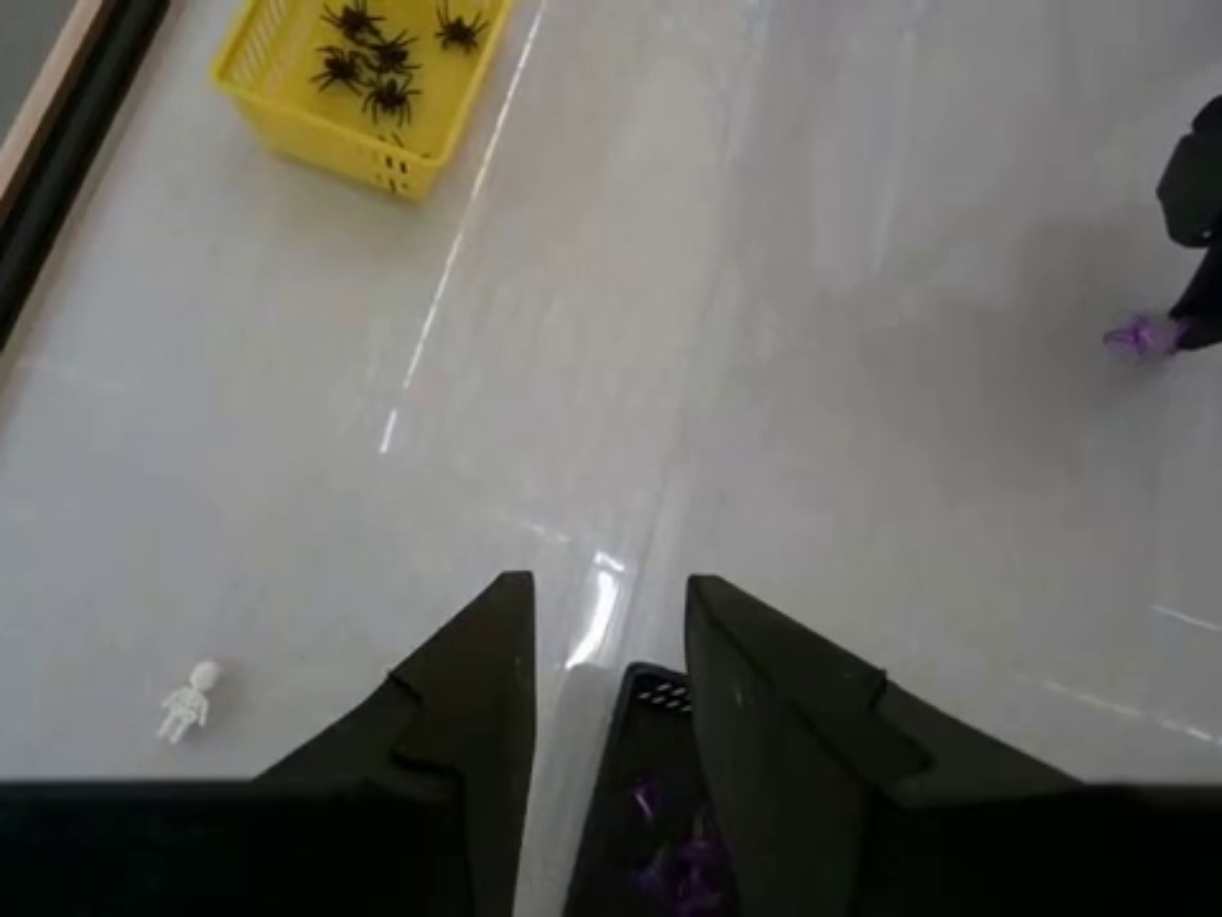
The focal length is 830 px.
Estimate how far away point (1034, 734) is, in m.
0.42
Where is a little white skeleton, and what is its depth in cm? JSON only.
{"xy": [184, 704], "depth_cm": 35.2}
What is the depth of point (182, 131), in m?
0.42
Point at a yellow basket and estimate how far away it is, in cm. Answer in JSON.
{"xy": [314, 126], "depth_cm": 37.6}
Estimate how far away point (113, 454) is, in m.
0.38
